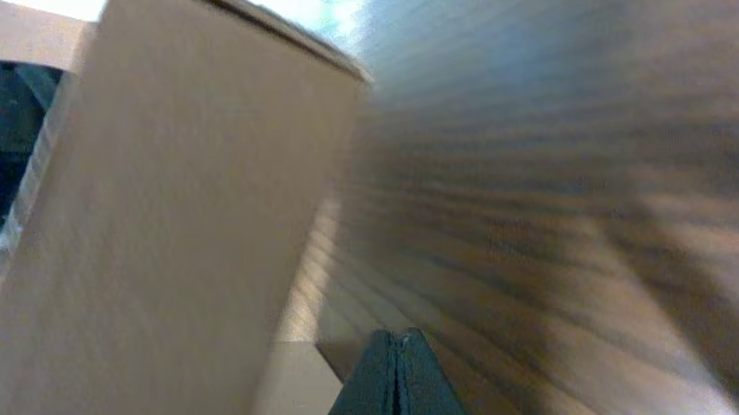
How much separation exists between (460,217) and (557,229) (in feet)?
0.150

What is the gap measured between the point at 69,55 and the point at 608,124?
2.843 feet

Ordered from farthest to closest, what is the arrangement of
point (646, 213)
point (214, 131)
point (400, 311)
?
point (400, 311)
point (646, 213)
point (214, 131)

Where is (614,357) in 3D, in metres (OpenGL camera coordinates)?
(0.061, -0.037, -0.109)

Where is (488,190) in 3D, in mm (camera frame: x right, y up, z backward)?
(42, 6, -157)

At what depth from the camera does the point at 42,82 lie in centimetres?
29.9

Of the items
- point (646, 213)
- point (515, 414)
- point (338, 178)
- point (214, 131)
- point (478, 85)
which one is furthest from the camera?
point (338, 178)

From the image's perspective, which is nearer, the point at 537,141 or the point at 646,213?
the point at 646,213

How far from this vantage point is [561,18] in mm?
133

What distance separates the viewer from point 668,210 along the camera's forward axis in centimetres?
9.9

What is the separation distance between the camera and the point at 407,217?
0.205 m

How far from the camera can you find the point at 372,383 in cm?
7.2

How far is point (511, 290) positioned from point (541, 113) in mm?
57

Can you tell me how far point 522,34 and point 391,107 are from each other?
0.299ft

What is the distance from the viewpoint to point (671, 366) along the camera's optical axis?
0.096m

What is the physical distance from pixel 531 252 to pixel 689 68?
0.210 ft

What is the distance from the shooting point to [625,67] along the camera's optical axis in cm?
11.2

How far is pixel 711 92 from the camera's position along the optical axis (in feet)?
0.305

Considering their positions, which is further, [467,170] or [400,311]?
[400,311]

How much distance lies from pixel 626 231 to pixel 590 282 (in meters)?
0.017

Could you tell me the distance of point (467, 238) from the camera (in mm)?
165

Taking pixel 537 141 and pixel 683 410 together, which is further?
pixel 537 141

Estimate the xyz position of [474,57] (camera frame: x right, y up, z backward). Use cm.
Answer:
(4.1, 5.8, -17.0)
